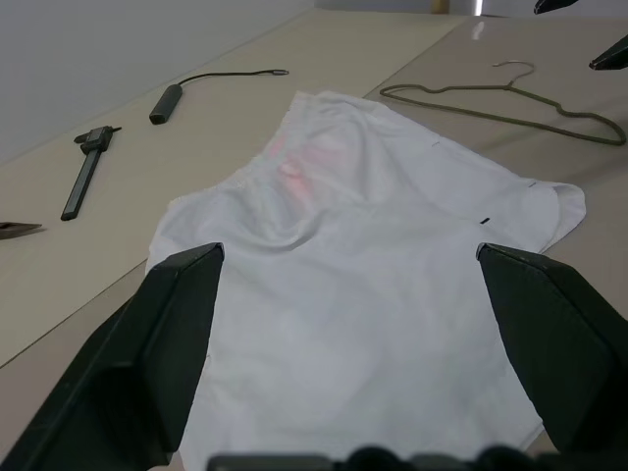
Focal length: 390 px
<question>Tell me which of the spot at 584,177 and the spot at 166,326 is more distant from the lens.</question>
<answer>the spot at 584,177</answer>
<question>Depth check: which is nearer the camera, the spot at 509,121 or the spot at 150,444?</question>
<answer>the spot at 150,444</answer>
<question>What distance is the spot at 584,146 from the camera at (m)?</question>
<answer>about 0.374 metres</answer>
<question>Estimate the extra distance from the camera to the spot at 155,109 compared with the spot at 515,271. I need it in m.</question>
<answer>about 0.508 metres</answer>
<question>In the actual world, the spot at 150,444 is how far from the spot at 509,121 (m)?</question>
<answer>about 0.474 metres</answer>
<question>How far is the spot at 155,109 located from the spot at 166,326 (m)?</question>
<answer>about 0.608 metres</answer>
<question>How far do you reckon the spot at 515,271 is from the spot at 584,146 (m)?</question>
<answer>about 0.374 metres</answer>
